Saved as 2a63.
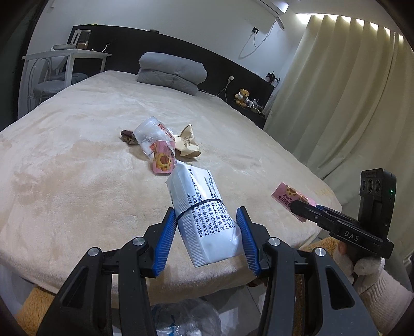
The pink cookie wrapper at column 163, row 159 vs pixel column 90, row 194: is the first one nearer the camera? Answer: No
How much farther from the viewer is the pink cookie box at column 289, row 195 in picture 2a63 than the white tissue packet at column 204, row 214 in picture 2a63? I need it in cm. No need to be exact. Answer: 9 centimetres behind.
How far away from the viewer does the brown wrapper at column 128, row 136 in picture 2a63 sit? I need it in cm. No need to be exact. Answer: Maybe 33 centimetres.
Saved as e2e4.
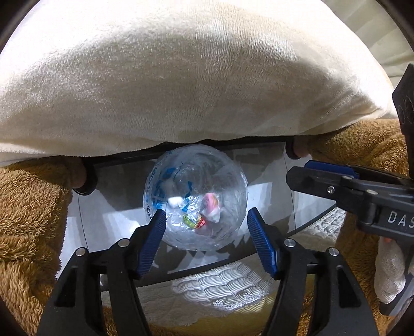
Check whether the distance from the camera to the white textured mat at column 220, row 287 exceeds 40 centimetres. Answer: No
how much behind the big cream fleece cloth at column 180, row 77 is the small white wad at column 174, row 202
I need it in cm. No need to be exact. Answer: 37 centimetres behind.
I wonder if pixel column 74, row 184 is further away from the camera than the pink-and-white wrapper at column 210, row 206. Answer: No
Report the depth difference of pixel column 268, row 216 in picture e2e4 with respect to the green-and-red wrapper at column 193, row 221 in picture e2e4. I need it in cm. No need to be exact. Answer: by 9 centimetres
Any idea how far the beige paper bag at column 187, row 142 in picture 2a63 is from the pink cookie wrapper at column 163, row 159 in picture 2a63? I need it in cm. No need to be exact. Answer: Roughly 11 centimetres.
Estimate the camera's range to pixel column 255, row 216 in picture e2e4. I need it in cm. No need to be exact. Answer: 11 centimetres.
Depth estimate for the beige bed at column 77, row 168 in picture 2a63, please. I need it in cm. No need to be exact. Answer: 20 centimetres, roughly.
